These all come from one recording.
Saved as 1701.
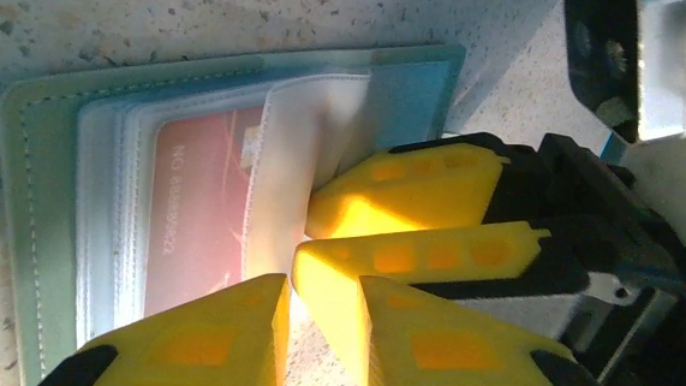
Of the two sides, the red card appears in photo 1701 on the left.
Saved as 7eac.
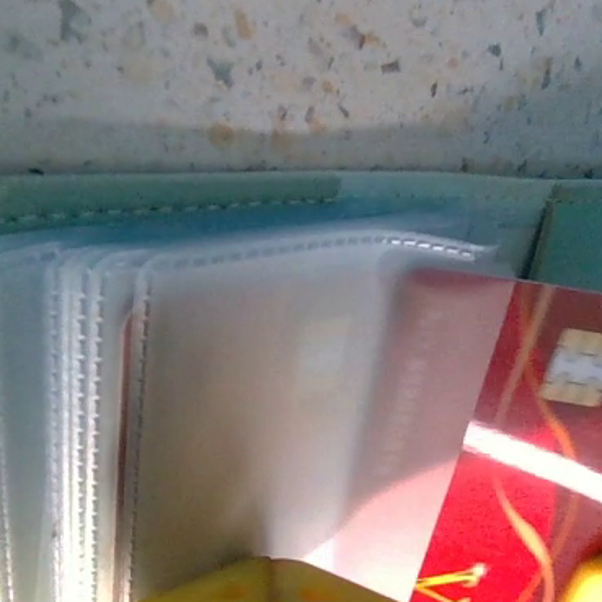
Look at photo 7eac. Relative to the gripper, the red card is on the right.
